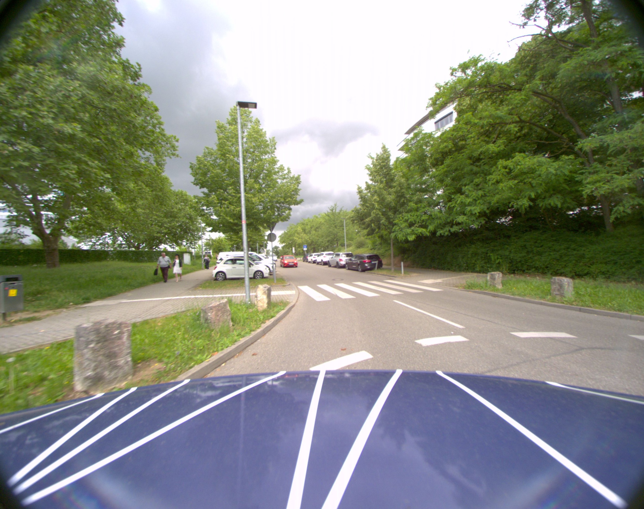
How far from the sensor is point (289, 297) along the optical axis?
360 inches

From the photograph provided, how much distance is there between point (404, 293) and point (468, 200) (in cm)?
574

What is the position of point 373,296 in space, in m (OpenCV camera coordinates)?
(2.05, 1.58, 9.20)

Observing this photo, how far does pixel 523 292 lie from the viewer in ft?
25.5

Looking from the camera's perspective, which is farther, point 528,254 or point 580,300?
point 528,254

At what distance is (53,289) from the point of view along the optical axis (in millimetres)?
9325

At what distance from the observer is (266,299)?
6210mm

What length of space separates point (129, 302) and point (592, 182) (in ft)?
53.1

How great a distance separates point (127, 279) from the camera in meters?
13.0

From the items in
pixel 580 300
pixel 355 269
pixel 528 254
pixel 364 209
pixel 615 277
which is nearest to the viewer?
pixel 580 300

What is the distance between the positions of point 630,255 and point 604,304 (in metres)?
4.51

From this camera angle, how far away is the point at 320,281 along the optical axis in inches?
542

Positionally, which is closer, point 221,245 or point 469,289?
point 469,289

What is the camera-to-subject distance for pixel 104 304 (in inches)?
321

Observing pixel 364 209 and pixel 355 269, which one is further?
pixel 355 269

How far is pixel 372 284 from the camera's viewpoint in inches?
493

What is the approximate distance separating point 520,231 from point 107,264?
32.6m

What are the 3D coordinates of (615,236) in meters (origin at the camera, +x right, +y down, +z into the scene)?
(12.53, -0.86, 9.69)

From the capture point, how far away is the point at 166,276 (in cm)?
1321

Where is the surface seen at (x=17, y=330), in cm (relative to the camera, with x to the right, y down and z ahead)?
(-717, 173, 530)

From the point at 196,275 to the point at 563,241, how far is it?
22707 mm

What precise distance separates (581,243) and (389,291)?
340 inches

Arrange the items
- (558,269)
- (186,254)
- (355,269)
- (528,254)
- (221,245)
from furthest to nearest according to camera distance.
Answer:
(221,245) → (186,254) → (355,269) → (528,254) → (558,269)
